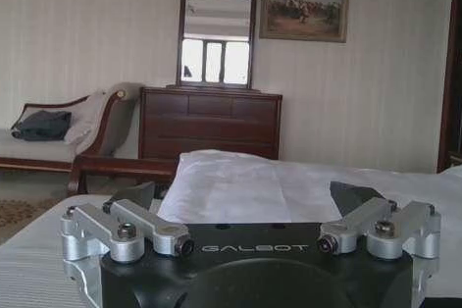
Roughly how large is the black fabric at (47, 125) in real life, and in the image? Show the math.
Actual size: about 48.1 cm
Opposite edges: (14, 125), (69, 125)
Apparent size = 69 - 14 = 55 px
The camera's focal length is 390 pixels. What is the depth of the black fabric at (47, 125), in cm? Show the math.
Depth = focal length * actual size / apparent size = 390 * 48.1 / 55 = 341.1 cm
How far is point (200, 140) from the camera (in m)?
3.18
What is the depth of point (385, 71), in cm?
362.8
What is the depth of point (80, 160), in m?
1.72
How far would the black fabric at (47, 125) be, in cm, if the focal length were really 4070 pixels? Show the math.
Depth = focal length * actual size / apparent size = 4070 * 48.1 / 55 = 3559.4 cm
